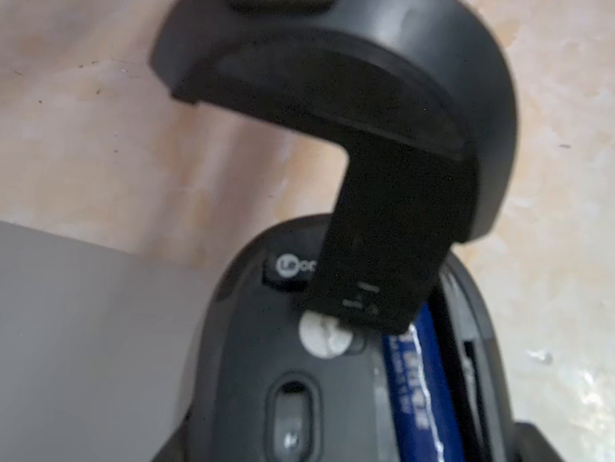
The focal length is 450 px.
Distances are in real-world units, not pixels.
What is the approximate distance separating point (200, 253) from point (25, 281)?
0.147 feet

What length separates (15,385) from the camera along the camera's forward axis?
115 mm

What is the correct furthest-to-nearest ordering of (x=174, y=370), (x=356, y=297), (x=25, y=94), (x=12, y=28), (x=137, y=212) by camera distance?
(x=12, y=28) > (x=25, y=94) > (x=137, y=212) > (x=174, y=370) > (x=356, y=297)

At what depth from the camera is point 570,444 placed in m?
0.099

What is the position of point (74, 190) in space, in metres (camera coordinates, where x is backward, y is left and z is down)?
(-0.163, 0.078, -0.014)

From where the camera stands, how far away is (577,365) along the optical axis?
0.108 meters

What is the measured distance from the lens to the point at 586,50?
0.177 meters

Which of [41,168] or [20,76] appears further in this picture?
[20,76]

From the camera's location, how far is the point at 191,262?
13.9 centimetres

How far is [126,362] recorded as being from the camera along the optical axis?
0.114 meters

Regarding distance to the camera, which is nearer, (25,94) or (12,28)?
(25,94)

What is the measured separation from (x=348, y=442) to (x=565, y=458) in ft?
0.181

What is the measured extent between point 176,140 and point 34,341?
0.078 meters

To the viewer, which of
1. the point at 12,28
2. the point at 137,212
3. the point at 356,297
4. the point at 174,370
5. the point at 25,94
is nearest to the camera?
the point at 356,297

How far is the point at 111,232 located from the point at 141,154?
0.108 ft

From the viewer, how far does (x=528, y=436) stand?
0.078 metres

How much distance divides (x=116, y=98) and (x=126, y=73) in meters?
0.016

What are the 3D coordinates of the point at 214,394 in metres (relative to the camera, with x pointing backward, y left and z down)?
(-0.083, 0.015, 0.026)

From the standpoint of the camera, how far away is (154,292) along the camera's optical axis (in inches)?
4.87

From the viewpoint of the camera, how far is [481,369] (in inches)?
3.26

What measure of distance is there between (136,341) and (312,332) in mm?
53

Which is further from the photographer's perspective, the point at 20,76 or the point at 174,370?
the point at 20,76

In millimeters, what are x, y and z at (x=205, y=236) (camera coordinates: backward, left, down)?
(-144, 30, 1)
